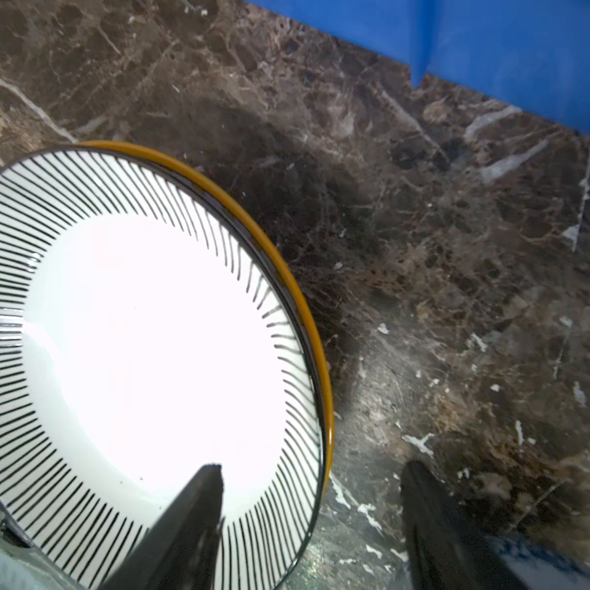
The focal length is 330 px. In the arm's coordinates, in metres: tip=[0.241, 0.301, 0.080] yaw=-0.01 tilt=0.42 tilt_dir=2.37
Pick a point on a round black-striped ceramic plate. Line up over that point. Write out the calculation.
Round black-striped ceramic plate: at (131, 367)
Going straight down, the gripper lands at: (328, 438)
Error right in the picture ≈ -0.118 m
Error up in the picture ≈ -0.002 m
Picture right, in the arm's axes = (cos(yaw), sin(yaw)) = (cos(-0.01), sin(-0.01)) = (1.000, -0.010)
Picture up, in the arm's axes = (-sin(yaw), cos(yaw)) = (0.010, 1.000)
Move = error right × picture right + error up × picture up = -0.118 × (1.000, -0.010) + (-0.002) × (0.010, 1.000) = (-0.118, -0.001) m
Goal = tip + move = (0.241, 0.301) + (-0.118, -0.001) = (0.123, 0.300) m
Length of the move = √((-0.118)² + (-0.001)²) = 0.118 m
Lined up already (within 0.02 m)? 0.118 ≥ 0.02, so no
